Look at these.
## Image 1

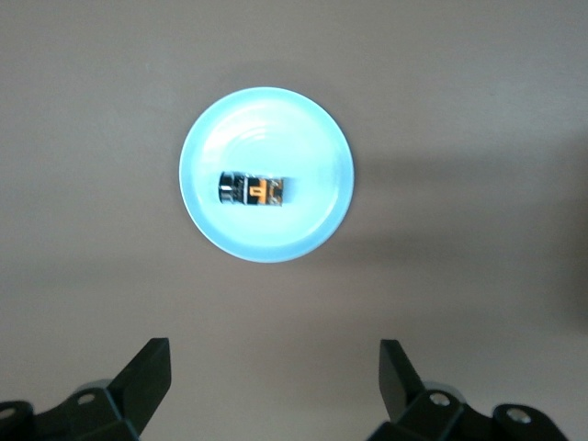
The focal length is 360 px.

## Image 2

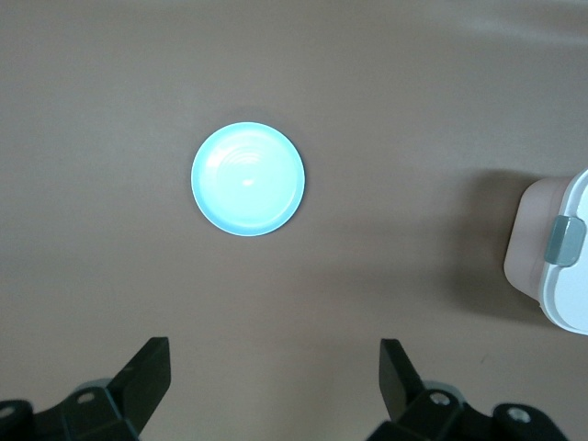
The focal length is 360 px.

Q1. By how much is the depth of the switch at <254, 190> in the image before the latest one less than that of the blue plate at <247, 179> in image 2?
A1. 9.1 inches.

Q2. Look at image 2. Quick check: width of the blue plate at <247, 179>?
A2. 7.3 inches.

